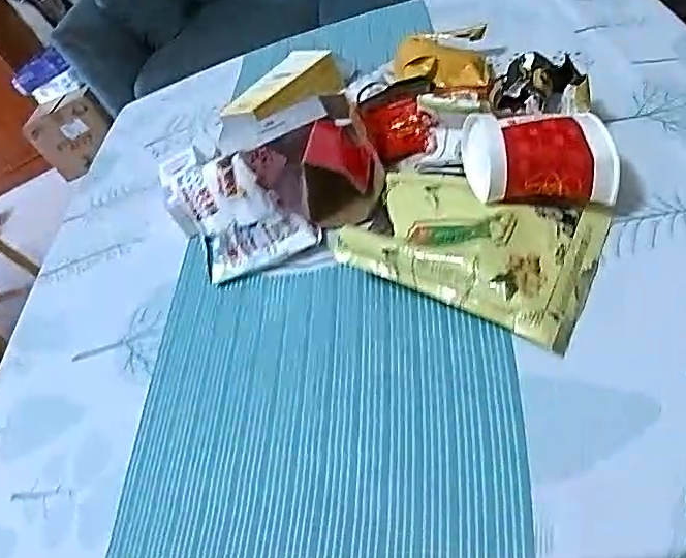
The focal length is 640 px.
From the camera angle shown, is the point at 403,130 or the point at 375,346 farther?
the point at 403,130

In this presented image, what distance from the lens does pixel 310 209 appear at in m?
0.442

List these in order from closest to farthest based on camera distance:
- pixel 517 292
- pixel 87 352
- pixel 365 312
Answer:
pixel 517 292 < pixel 365 312 < pixel 87 352

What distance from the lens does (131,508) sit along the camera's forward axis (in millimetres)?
329

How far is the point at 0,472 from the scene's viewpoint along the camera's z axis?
1.286ft

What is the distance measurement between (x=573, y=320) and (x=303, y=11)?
1654mm

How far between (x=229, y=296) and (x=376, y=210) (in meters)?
0.117

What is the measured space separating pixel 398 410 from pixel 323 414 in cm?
4.2

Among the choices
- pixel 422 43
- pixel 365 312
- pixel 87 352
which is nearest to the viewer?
pixel 365 312

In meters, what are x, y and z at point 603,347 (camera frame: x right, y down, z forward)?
(0.134, 0.028, 0.307)

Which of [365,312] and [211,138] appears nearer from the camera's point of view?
[365,312]

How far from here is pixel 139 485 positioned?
0.340 metres

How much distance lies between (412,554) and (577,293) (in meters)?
0.165

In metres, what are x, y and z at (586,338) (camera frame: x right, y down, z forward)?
(0.127, 0.024, 0.314)

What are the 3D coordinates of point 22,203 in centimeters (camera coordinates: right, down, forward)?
(-136.6, -39.7, 253.6)

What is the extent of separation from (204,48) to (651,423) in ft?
5.792

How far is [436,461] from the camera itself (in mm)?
292

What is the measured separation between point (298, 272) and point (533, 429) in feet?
0.648

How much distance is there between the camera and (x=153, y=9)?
188.9 cm

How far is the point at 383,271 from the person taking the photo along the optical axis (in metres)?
0.362

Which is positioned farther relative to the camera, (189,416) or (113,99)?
(113,99)

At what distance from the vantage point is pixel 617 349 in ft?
0.994

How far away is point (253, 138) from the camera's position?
1.568ft
